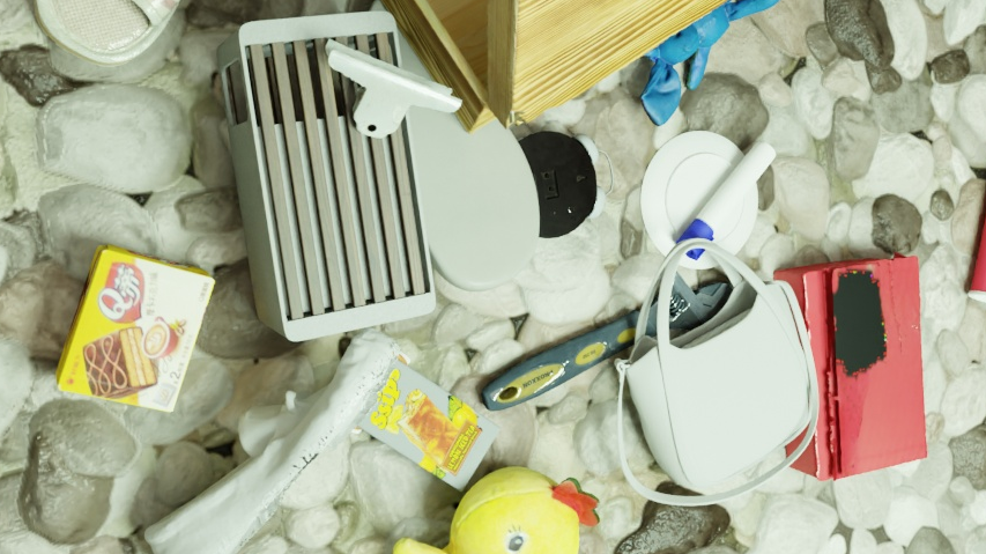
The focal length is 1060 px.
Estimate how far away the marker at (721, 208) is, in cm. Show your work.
Edge pixels: (772, 146), (686, 256)
Actual size across the view: about 13.4 cm
Size in the image = sqrt((772 - 686)^2 + (256 - 146)^2) = 140 px
Depth = focal length * actual size / size in the image = 1060 * 13.4 / 140 = 101.5 cm
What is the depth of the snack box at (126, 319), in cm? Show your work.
Edge pixels: (156, 258), (111, 400)
Actual size across the view: about 11.1 cm
Size in the image = sqrt((156 - 111)^2 + (400 - 258)^2) = 149 px
Depth = focal length * actual size / size in the image = 1060 * 11.1 / 149 = 79.0 cm
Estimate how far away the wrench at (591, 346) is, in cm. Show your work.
Edge pixels: (483, 403), (729, 284)
Actual size across the view: about 25.2 cm
Size in the image = sqrt((729 - 483)^2 + (403 - 284)^2) = 273 px
Depth = focal length * actual size / size in the image = 1060 * 25.2 / 273 = 97.8 cm
